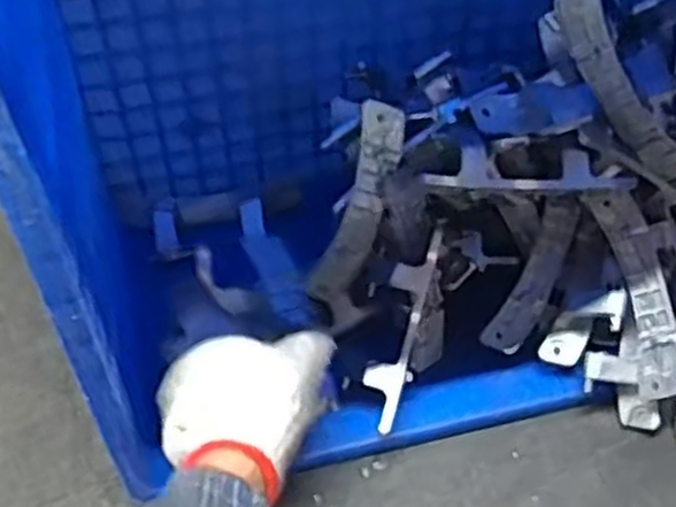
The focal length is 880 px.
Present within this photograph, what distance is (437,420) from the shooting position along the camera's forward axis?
63.7 centimetres

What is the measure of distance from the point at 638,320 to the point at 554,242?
0.09 meters

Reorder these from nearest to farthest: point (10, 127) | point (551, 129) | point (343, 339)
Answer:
point (10, 127) → point (551, 129) → point (343, 339)

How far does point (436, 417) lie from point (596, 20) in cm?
29.3

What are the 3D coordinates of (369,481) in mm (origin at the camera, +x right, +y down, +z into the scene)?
(23, 166, 625)

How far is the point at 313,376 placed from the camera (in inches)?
21.23

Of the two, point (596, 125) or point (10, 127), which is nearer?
point (10, 127)

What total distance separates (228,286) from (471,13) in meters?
0.31

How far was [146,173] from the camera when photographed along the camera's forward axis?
30.65 inches

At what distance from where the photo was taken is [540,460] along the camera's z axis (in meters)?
0.64

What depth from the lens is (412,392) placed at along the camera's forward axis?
0.65 meters

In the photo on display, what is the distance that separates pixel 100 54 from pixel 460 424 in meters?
0.38

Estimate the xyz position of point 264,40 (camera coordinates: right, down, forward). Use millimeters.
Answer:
(-54, -162, 722)

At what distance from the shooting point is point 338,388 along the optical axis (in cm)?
65.4

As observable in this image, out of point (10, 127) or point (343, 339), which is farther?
point (343, 339)

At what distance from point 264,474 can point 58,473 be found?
0.22 m

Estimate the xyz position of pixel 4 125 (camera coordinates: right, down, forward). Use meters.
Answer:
(-0.135, -0.050, 0.383)

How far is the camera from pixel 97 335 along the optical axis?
1.610 feet

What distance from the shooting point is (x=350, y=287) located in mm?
681

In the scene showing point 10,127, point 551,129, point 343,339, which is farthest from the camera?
point 343,339

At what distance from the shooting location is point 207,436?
20.65 inches

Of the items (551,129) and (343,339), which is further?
(343,339)

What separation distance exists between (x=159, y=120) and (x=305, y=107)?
0.398 ft
